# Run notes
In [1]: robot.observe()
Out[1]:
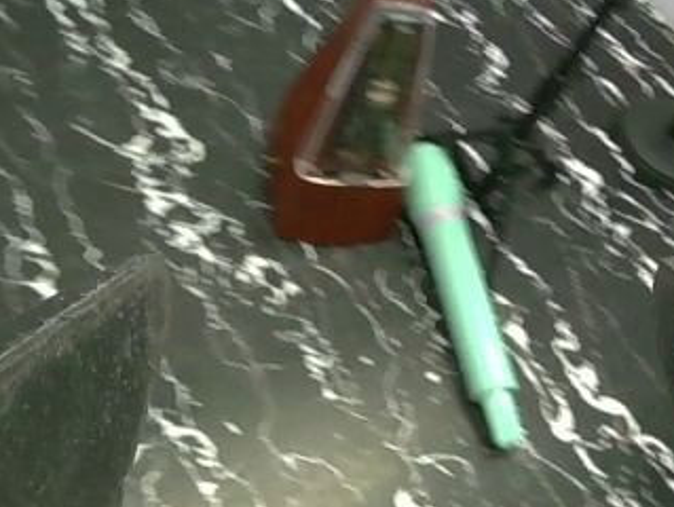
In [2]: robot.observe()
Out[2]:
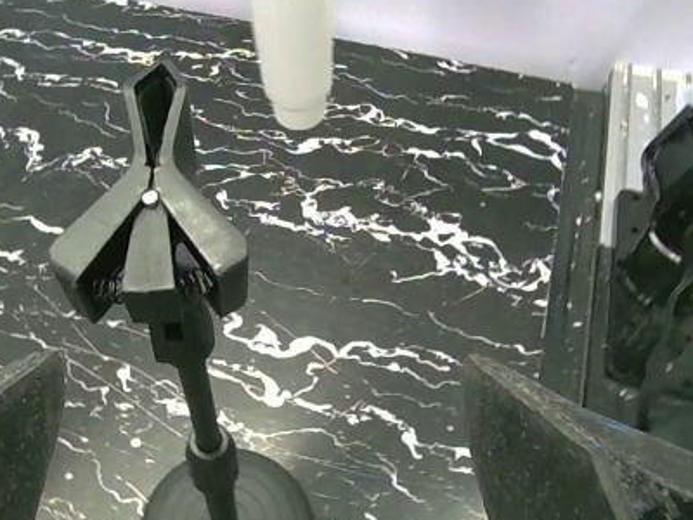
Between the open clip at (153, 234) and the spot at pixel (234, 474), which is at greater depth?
the spot at pixel (234, 474)
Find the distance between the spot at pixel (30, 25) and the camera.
749 millimeters
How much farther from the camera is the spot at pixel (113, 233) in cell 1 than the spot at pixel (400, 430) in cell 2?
112 millimeters
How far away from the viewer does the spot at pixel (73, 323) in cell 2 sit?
505 millimeters
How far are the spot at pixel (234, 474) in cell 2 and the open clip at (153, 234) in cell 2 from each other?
185 millimeters
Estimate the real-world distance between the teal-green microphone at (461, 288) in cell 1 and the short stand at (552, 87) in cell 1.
156 millimeters
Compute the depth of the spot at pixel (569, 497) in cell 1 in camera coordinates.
566 millimeters
